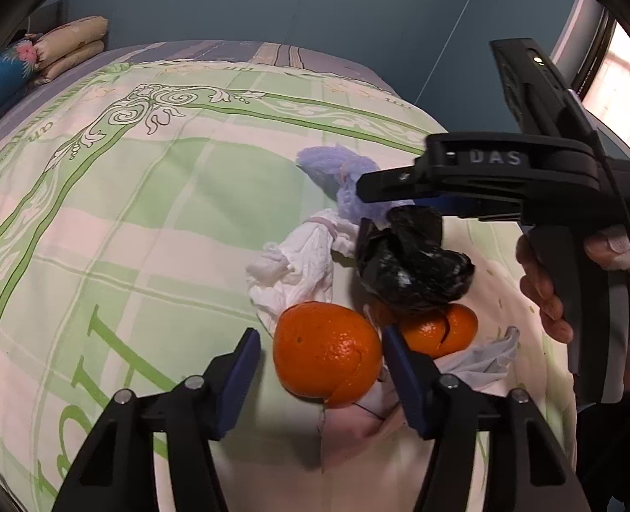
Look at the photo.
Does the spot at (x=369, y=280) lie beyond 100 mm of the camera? yep
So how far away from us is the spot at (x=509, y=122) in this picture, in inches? 26.3
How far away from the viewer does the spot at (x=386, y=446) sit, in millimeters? 110
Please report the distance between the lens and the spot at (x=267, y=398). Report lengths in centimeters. 11.7
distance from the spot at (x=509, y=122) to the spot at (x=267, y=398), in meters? 1.101
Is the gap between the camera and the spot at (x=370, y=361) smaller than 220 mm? yep
